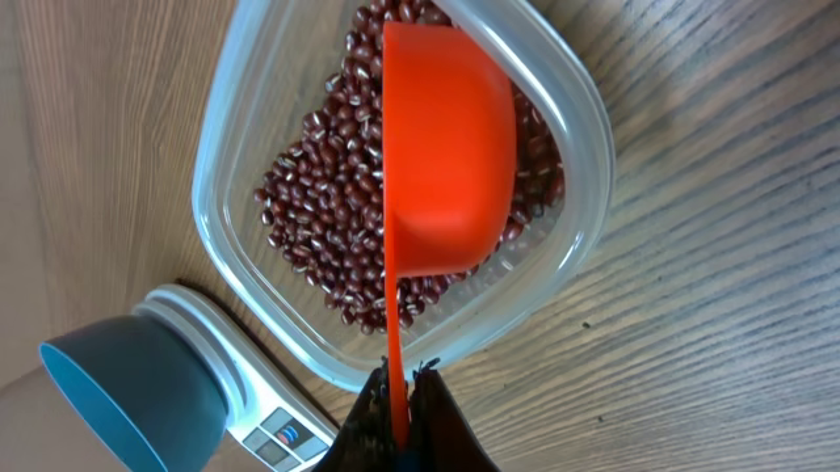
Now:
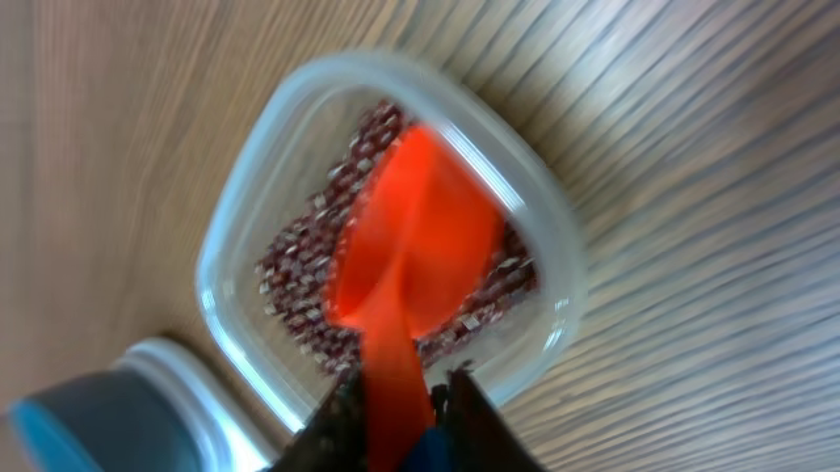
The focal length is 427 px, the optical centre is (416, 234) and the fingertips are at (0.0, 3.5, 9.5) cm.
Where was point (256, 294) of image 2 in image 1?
[257, 227]
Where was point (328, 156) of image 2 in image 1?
[319, 67]
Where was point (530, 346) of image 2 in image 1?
[540, 271]
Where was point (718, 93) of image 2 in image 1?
out of view
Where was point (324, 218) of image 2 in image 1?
[323, 140]
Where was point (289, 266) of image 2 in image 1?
[289, 195]
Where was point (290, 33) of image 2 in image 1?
out of view
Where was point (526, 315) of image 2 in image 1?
[546, 231]
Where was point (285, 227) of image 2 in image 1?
[281, 152]
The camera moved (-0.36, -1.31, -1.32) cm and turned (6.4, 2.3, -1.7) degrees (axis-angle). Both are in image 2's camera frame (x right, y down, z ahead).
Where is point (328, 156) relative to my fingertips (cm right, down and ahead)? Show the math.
In image 1: (319, 67)
Lens distortion: small
Corrected for the turn = (319, 67) rotated by (-6.4, -2.3, 1.7) degrees = (309, 116)
Disparity in y = 116 - 156 = -40 px
Pixels from centre = 116 - 234 = -118 px
Depth = (focal length · move down - pixels from centre · move ahead) / disparity = (427 · (-1.31) - (-118) · (-1.32)) / (-40) = (-559.37 - 155.76) / (-40) = -715.13 / (-40) = 17.9 cm
Right of the camera = (x - centre x) · depth / focal length = (328 - 416) · 17.9 / 427 = -3.7 cm
Down from the camera = (y - centre y) · depth / focal length = (156 - 234) · 17.9 / 427 = -3.3 cm
Offset = (right, down, depth) - fingertips = (-3.7, -3.3, 17.9) - (0.0, 3.5, 9.5) = (-3.7, -6.8, 8.4) cm
Is that point where the fingertips would close? no
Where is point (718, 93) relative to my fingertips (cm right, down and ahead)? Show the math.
In image 1: out of view, so can't triangulate
Depth by eye ≈ 13.6 cm
Right of the camera ≈ 9.8 cm
Down from the camera ≈ -4.5 cm
Offset = (right, down, depth) - fingertips = (9.8, -4.5, 13.6) - (0.0, 3.5, 9.5) = (9.8, -8.0, 4.1) cm
Is that point where the fingertips would close? no
